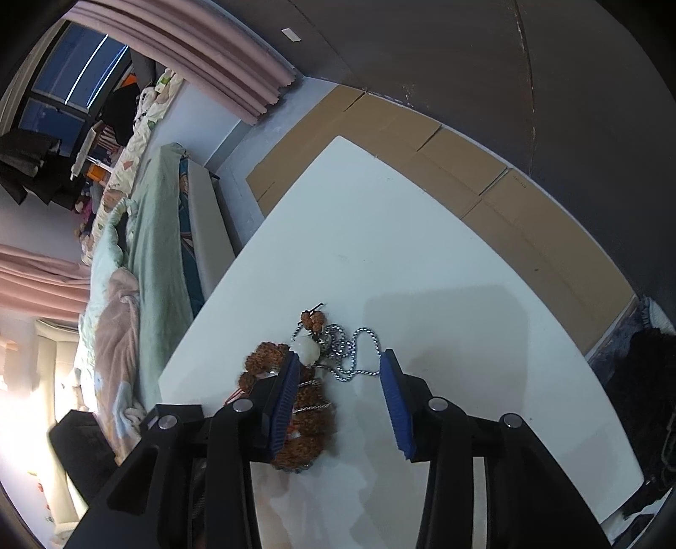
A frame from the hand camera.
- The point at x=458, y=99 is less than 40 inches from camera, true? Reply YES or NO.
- YES
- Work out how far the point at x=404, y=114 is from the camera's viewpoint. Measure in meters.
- 0.733 meters
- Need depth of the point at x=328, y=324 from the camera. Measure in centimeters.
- 17.6 centimeters
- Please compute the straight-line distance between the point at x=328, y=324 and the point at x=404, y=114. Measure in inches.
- 34.4 inches
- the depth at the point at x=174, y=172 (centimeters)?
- 93.6 centimeters
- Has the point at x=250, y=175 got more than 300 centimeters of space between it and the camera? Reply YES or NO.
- NO
